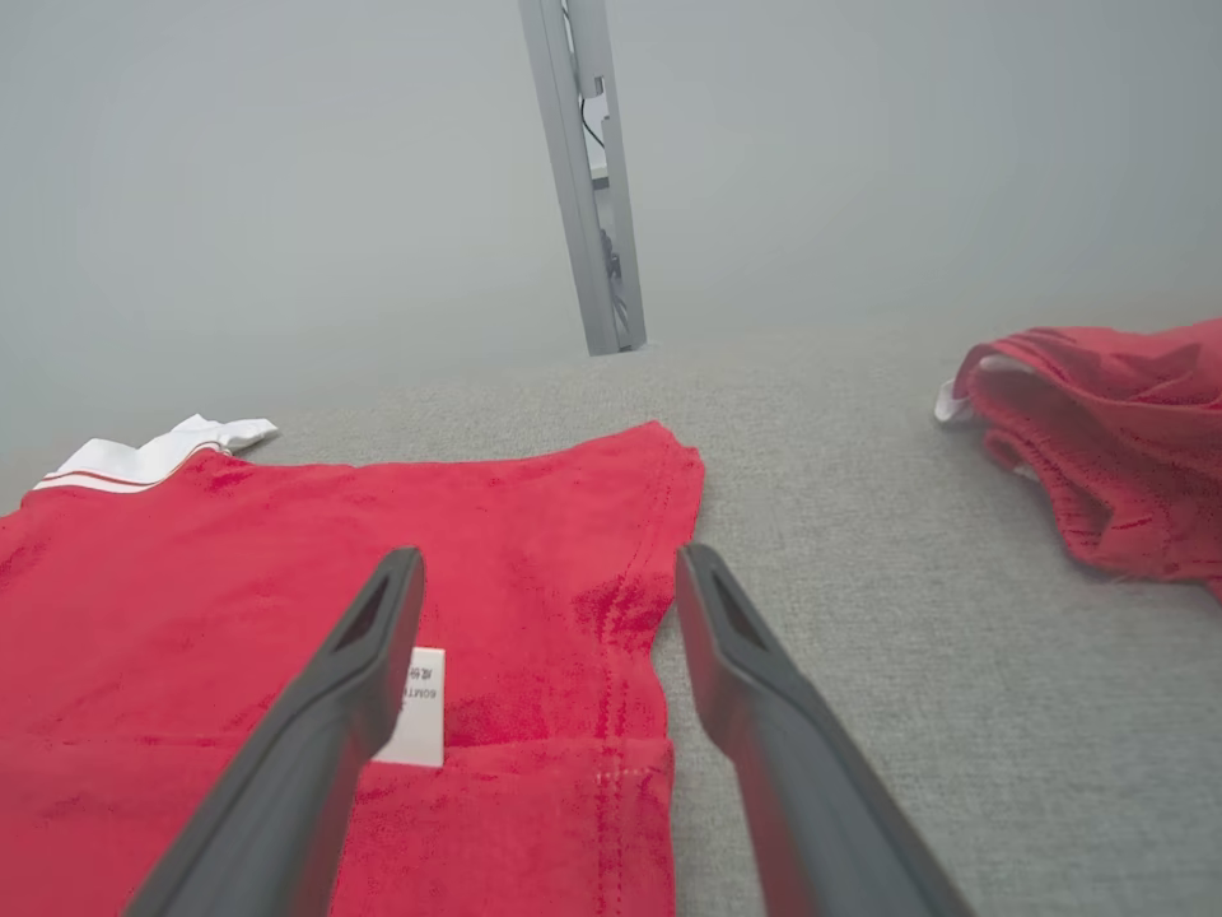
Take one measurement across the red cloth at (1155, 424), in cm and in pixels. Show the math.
Real size ≈ 7.1 cm
Opposite edges: (1155, 334), (1155, 578)
Apparent size = 578 − 334 = 244 px
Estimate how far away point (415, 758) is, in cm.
16.9
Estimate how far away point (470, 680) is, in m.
0.194
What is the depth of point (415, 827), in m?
0.159
